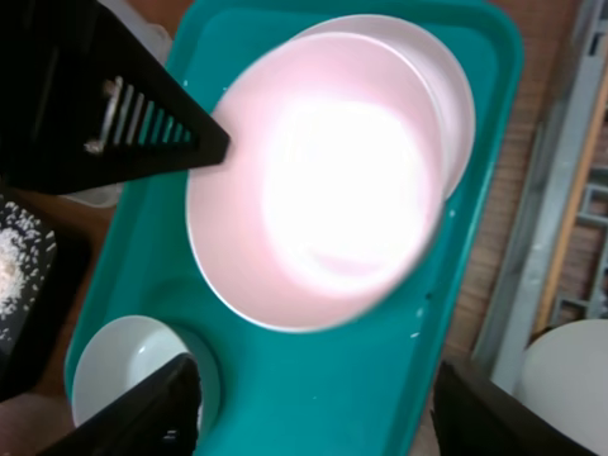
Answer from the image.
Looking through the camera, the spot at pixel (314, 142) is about 20.9 centimetres away.
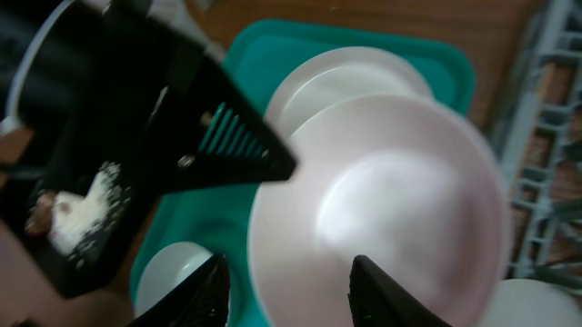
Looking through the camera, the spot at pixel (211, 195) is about 37.9 centimetres away.
